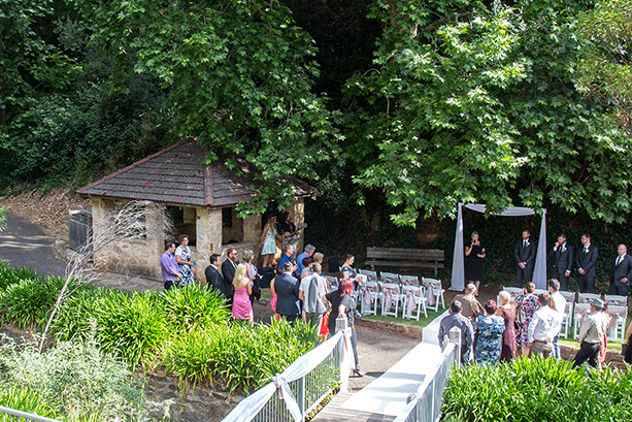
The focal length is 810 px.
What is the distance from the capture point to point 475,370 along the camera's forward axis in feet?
34.7

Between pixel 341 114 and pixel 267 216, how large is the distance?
128 inches

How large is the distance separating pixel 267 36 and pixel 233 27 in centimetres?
74

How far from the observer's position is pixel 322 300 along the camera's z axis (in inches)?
517

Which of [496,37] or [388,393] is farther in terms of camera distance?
[496,37]

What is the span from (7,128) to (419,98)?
52.2ft

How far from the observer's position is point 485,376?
10.5 m

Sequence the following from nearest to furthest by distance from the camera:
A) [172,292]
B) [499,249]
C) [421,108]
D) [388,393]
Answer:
1. [388,393]
2. [172,292]
3. [421,108]
4. [499,249]

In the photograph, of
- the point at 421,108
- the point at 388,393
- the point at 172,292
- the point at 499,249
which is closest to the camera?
the point at 388,393

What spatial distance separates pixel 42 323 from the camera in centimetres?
1390

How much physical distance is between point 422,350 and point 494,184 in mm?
5893

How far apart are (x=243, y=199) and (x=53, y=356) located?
7.40 meters

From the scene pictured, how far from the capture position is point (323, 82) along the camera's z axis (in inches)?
911

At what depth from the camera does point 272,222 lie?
17.7 m

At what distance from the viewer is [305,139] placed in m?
17.5

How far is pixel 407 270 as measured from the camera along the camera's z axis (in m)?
20.5

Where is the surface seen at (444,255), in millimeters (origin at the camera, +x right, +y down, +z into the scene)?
(3082, 1084, 19768)

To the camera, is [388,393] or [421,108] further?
[421,108]

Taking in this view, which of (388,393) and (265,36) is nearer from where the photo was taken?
(388,393)

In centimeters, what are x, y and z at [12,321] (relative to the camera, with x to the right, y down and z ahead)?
(-550, 200, 1434)

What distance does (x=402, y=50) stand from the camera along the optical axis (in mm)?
16670

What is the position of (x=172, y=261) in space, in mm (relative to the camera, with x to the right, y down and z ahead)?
(-2586, 914, 14470)

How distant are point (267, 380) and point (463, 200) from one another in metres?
6.74
